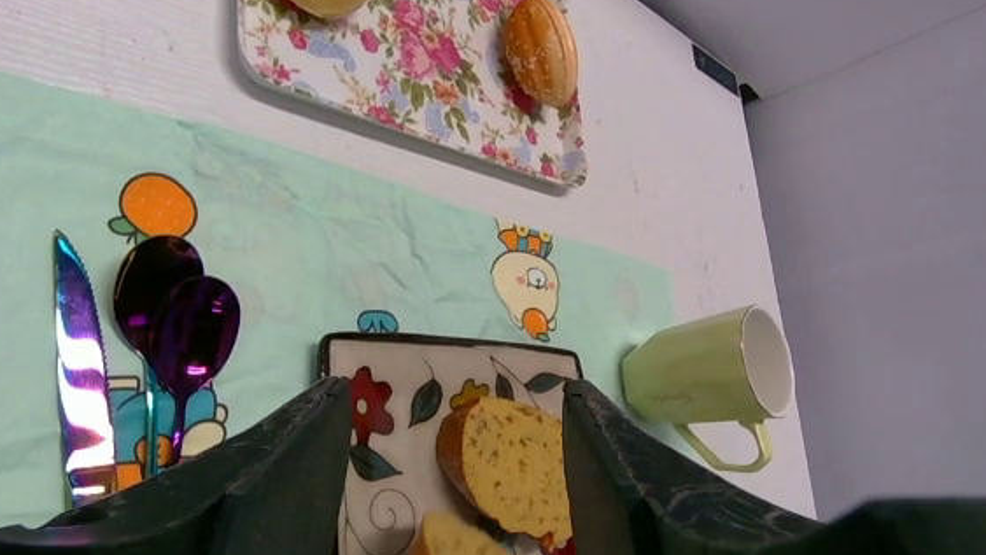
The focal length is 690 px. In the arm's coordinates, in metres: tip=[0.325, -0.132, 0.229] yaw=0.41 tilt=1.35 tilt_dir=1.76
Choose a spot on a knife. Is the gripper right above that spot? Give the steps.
Knife: pixel (81, 361)
Spot straight below the gripper: (121, 486)
Gap right in the image ≈ -0.027 m
Gap up in the image ≈ 0.049 m
Image right, in the arm's axes = (cos(yaw), sin(yaw)) = (cos(0.41), sin(0.41)) = (0.917, 0.399)
Image up, in the arm's axes = (-sin(yaw), cos(yaw)) = (-0.399, 0.917)
Move = gap right * image right + gap up * image up = -0.027 * (0.917, 0.399) + 0.049 * (-0.399, 0.917) = (-0.044, 0.034) m
Target = tip + move = (0.325, -0.132) + (-0.044, 0.034) = (0.281, -0.098) m
Length of the move = sqrt((-0.044)^2 + 0.034^2) = 0.056 m
Lined up (within 0.02 m)? 0.056 >= 0.02, so no
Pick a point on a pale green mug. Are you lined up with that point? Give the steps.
Pale green mug: pixel (711, 370)
Spot straight below the gripper: (121, 486)
Gap right in the image ≈ 0.344 m
Gap up in the image ≈ 0.106 m
Image right, in the arm's axes = (cos(yaw), sin(yaw)) = (cos(0.41), sin(0.41)) = (0.917, 0.399)
Image up, in the arm's axes = (-sin(yaw), cos(yaw)) = (-0.399, 0.917)
Move = gap right * image right + gap up * image up = 0.344 * (0.917, 0.399) + 0.106 * (-0.399, 0.917) = (0.273, 0.234) m
Target = tip + move = (0.325, -0.132) + (0.273, 0.234) = (0.598, 0.102) m
Length of the move = sqrt(0.273^2 + 0.234^2) = 0.360 m
Lined up (within 0.02 m)? 0.360 >= 0.02, so no
